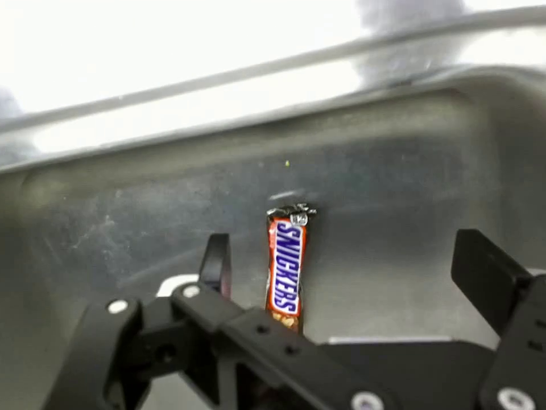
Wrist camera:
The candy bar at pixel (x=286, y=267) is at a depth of 30.7 centimeters.
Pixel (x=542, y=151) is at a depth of 20.2 centimeters.
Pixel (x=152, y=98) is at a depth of 17.8 centimeters.
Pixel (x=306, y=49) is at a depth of 16.1 centimeters.
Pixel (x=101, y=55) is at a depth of 17.2 centimeters.
